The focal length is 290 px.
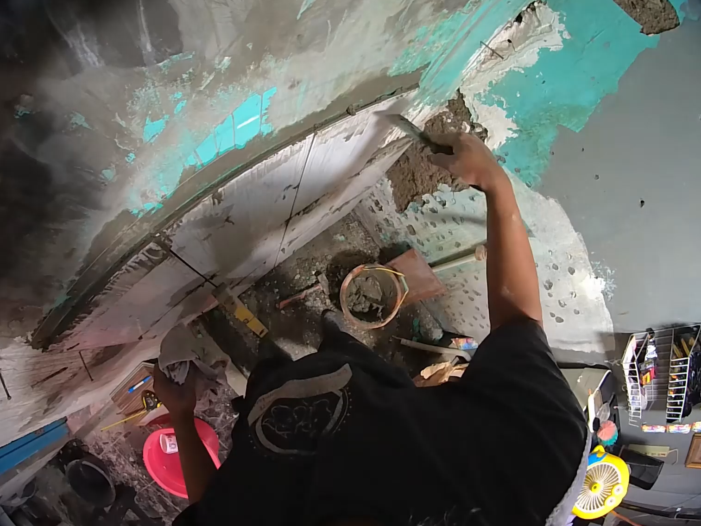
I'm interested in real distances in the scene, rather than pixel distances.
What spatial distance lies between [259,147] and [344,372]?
0.30m

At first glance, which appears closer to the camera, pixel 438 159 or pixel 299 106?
pixel 299 106

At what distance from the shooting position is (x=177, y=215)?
292mm

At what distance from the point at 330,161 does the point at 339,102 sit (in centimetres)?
17.4

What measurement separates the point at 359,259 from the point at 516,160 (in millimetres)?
989

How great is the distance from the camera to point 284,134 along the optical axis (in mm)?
338

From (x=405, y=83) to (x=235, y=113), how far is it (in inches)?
13.07

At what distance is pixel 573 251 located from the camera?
645 mm

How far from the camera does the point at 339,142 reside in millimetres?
467

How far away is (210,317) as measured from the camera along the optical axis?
1.17 meters

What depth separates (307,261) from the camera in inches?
56.07

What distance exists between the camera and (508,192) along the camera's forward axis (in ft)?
1.09

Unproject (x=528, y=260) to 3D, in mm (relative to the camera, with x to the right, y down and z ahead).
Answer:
(250, -3, 346)

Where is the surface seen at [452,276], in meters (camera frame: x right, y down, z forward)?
(0.452, 0.061, 1.206)

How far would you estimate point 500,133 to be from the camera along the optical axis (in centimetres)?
61.8

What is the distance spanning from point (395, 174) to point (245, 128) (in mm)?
887

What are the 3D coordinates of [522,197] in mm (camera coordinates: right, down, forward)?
(486, -185, 687)

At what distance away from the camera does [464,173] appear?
1.160ft

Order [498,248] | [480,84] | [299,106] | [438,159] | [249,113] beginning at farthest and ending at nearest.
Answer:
[480,84] > [438,159] > [498,248] > [299,106] > [249,113]

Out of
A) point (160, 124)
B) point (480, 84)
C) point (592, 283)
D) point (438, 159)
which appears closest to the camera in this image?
point (160, 124)

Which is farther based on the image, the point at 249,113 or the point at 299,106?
the point at 299,106

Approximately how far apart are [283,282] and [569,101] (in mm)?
1325
